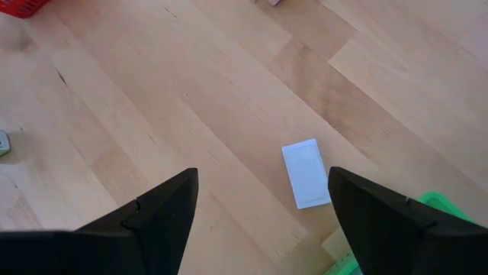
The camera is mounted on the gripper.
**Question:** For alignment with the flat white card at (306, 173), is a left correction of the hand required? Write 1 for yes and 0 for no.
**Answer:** 0

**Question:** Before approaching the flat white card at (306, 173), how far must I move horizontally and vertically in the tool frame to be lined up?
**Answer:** right by 5.1 cm; down by 6.2 cm

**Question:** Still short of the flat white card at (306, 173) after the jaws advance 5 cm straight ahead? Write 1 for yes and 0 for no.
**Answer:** 1

